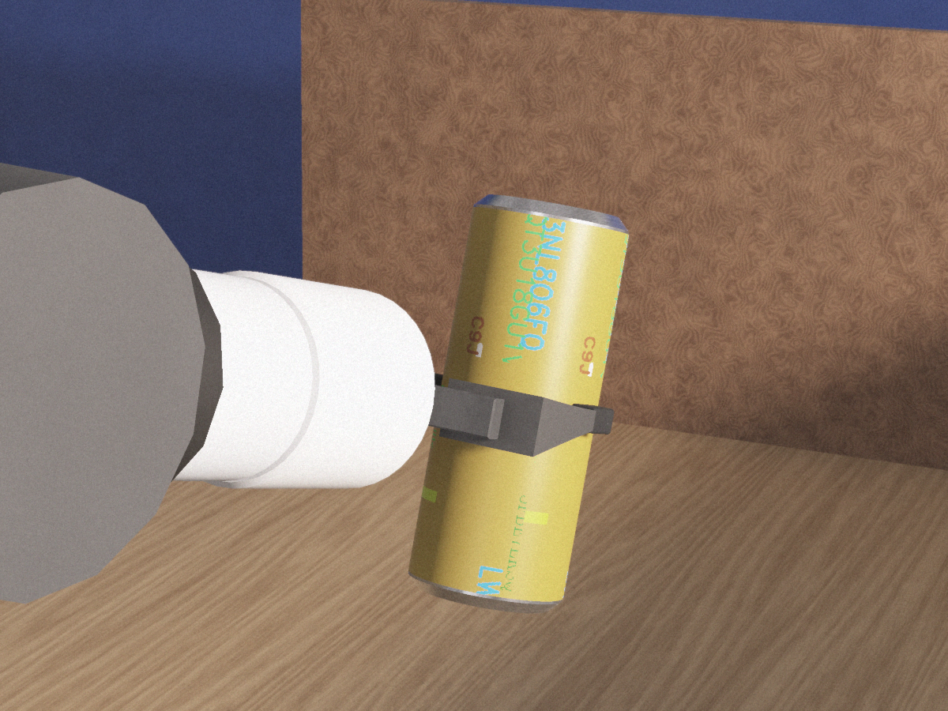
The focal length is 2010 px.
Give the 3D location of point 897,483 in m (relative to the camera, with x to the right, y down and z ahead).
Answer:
(0.366, 0.110, 1.735)

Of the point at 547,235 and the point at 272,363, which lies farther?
the point at 547,235

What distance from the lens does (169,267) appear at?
0.42 meters

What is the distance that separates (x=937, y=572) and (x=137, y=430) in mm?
1207

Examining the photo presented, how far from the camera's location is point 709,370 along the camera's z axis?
72.31 inches

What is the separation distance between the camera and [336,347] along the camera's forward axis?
0.52m

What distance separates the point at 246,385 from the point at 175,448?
0.203ft

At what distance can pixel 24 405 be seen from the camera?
392 millimetres

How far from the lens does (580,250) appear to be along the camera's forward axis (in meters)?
0.65

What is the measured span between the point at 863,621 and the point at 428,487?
0.84 metres

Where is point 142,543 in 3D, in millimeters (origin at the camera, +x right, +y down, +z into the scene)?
(-259, 147, 1567)

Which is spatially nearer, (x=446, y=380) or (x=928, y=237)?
(x=446, y=380)

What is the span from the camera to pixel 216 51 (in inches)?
144.08

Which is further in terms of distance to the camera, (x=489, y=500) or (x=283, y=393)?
(x=489, y=500)

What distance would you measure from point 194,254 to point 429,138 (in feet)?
6.39

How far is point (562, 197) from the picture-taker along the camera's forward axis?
185.2cm

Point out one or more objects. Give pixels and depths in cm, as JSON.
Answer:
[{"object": "can", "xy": [528, 345], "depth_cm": 64.9}]

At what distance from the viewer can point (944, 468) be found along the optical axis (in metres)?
1.77
